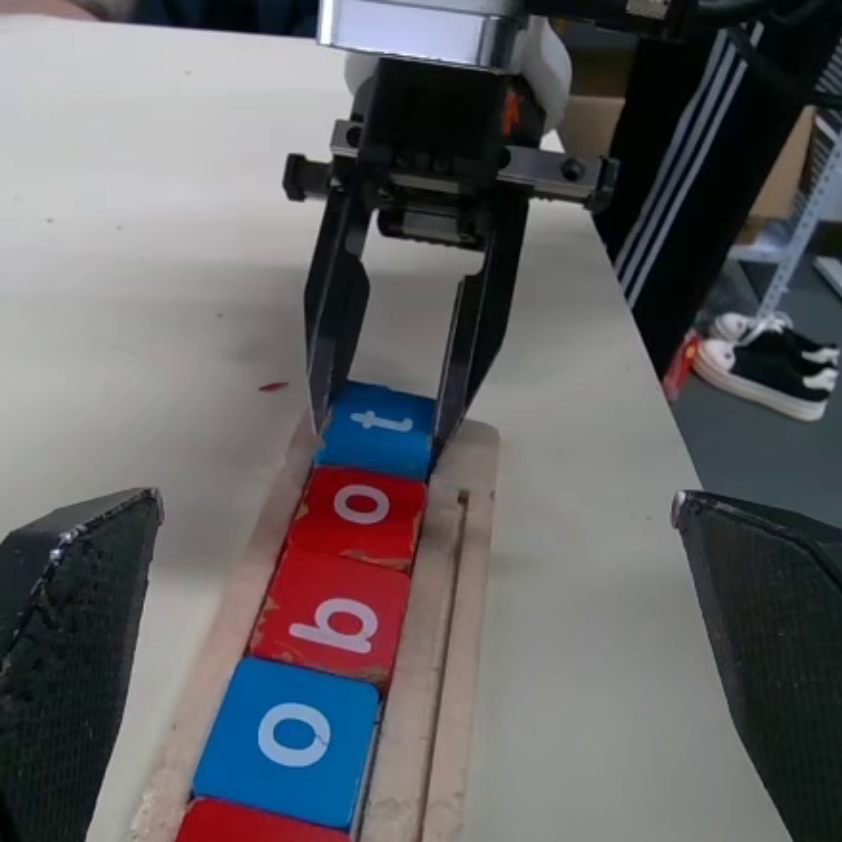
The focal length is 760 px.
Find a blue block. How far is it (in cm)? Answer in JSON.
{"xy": [288, 745], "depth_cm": 15.0}
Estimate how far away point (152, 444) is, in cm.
22.5
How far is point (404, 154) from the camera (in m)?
0.202
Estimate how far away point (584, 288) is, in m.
0.323
